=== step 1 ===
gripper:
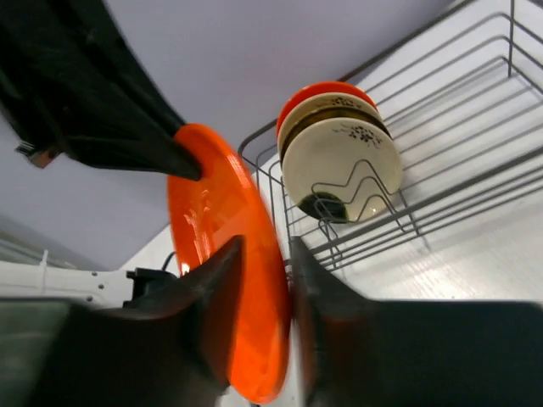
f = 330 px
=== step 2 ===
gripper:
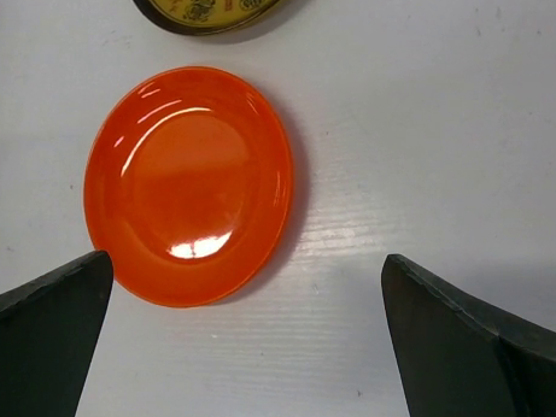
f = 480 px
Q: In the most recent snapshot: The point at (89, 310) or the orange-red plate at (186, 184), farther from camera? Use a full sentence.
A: Depth comparison of the point at (89, 310) and the orange-red plate at (186, 184): the farther is the orange-red plate at (186, 184).
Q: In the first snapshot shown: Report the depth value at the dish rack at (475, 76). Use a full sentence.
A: The depth of the dish rack at (475, 76) is 47 centimeters.
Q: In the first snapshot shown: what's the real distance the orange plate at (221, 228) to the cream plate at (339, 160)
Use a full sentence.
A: The direct distance between the orange plate at (221, 228) and the cream plate at (339, 160) works out to 27 centimeters.
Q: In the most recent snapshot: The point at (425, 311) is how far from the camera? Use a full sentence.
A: The point at (425, 311) has a depth from the camera of 11 centimeters.
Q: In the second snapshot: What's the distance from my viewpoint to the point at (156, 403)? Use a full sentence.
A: Seen from the camera, the point at (156, 403) lies at a depth of 30 centimeters.
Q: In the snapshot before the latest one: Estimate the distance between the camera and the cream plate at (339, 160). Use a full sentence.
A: The image puts the cream plate at (339, 160) at a depth of 43 centimeters.
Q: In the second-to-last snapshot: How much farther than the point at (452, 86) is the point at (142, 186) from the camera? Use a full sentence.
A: With the point at (452, 86) set to zero depth, the point at (142, 186) sits at 18 centimeters.
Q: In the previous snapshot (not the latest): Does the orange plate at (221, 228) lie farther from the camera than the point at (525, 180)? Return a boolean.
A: false
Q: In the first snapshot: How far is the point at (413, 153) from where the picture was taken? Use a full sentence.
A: The estimated depth of the point at (413, 153) from the camera is 47 centimeters.
